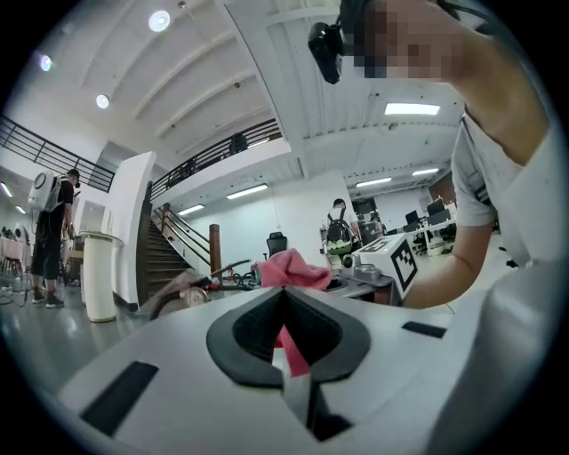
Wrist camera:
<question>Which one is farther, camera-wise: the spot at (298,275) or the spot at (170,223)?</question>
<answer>The spot at (170,223).</answer>
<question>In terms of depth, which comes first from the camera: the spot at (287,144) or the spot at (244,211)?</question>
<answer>The spot at (287,144).</answer>
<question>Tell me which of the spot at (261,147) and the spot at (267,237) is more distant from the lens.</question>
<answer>The spot at (267,237).</answer>
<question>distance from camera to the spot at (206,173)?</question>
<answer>8.8 feet.</answer>
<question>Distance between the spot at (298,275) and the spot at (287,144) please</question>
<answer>8.7 feet.</answer>
